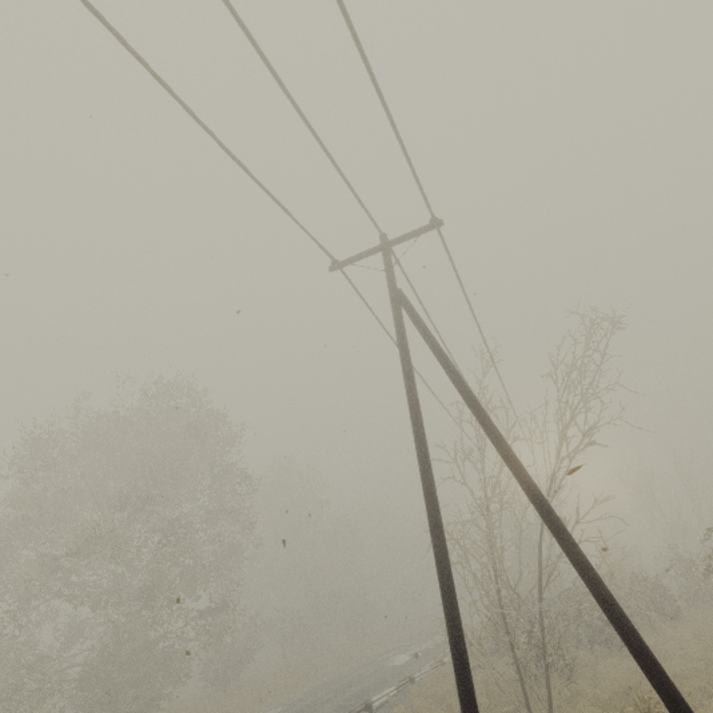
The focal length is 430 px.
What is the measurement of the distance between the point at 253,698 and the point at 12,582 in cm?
1476

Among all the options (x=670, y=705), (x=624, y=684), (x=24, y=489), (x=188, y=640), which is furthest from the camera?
(x=188, y=640)

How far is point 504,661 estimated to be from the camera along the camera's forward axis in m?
21.0

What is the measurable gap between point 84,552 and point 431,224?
2155 centimetres

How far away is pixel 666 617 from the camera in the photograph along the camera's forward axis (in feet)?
68.2

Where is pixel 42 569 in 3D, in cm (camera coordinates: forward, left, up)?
(1950, 1413, -974)

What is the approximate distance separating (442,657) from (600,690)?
49.1 ft

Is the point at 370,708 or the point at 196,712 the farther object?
the point at 196,712

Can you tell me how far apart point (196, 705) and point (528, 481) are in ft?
106

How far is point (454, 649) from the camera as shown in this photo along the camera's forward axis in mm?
6481

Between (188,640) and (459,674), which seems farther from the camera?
(188,640)

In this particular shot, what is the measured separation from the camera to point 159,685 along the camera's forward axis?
2437cm

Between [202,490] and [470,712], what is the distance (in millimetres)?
22915

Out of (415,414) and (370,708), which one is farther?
(370,708)

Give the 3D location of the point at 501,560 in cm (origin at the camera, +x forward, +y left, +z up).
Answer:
(1245, -441, -624)

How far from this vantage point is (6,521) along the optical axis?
22.5m

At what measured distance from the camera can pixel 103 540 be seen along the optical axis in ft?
58.6

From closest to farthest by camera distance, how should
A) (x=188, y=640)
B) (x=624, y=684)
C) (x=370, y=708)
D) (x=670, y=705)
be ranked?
(x=670, y=705), (x=624, y=684), (x=370, y=708), (x=188, y=640)

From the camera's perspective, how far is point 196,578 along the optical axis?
22160 millimetres
